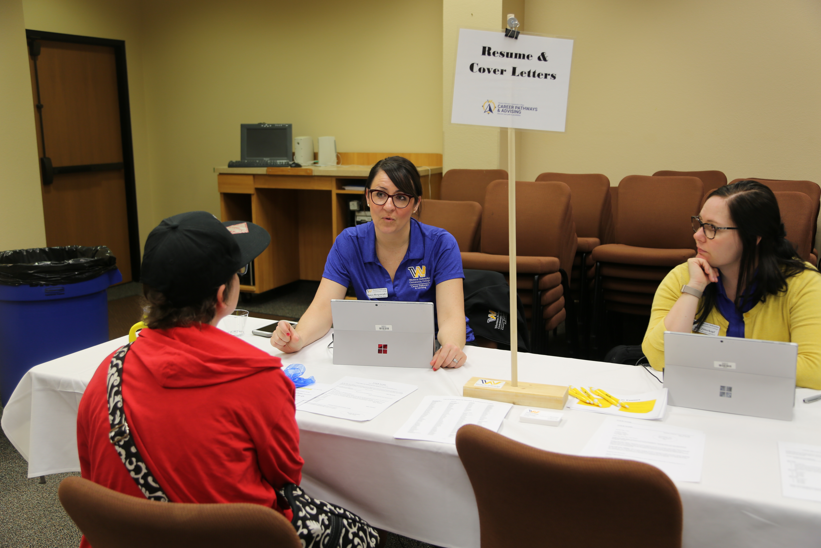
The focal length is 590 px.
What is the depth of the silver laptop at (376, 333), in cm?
161.6
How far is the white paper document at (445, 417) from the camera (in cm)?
129.6
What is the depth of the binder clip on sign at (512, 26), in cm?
134.7
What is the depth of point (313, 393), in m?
1.45
